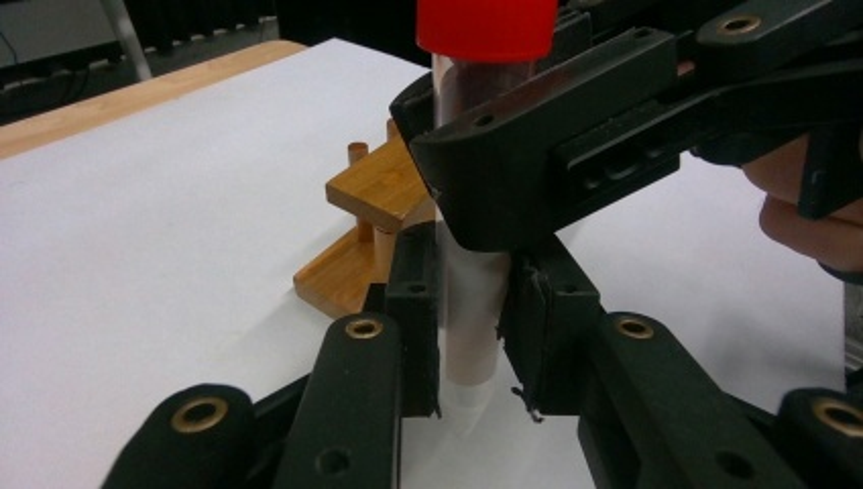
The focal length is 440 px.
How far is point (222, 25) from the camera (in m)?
2.123
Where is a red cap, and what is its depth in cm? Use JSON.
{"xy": [493, 31], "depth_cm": 6.1}
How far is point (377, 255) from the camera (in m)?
0.191
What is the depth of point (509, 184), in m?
0.069
